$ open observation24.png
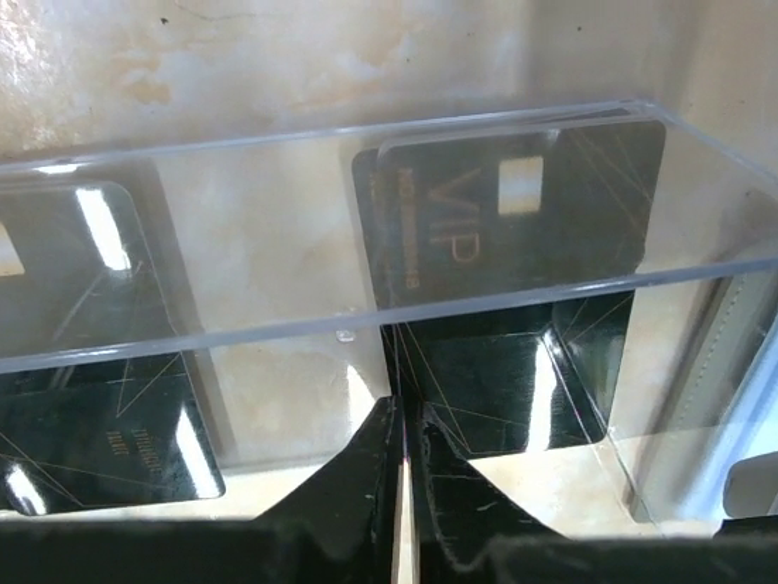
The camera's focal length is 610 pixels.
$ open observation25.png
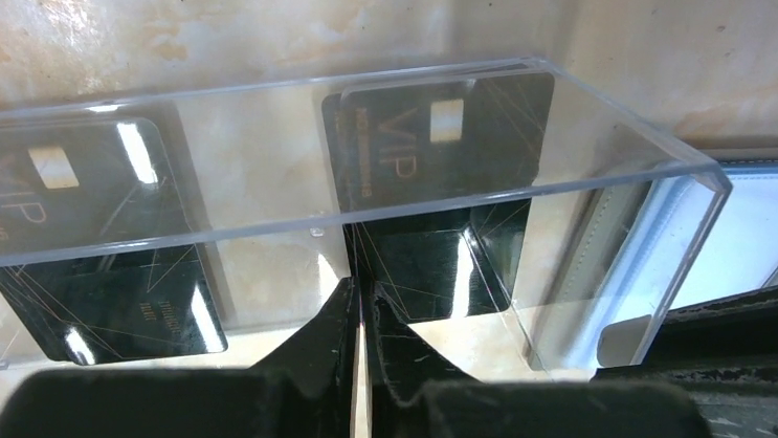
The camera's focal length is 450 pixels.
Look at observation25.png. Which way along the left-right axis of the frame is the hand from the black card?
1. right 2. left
1
